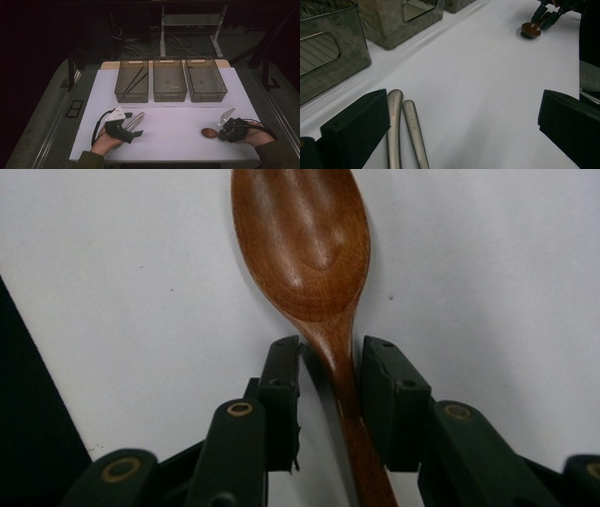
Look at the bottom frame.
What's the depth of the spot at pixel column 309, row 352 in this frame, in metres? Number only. 0.093
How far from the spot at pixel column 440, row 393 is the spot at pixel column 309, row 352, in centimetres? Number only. 5.2
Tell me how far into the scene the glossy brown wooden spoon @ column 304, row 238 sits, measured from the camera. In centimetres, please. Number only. 8.3
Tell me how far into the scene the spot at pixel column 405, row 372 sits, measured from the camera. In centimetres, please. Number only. 7.3
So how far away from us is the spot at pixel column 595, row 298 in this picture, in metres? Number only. 0.110
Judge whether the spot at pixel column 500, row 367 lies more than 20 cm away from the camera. Nope
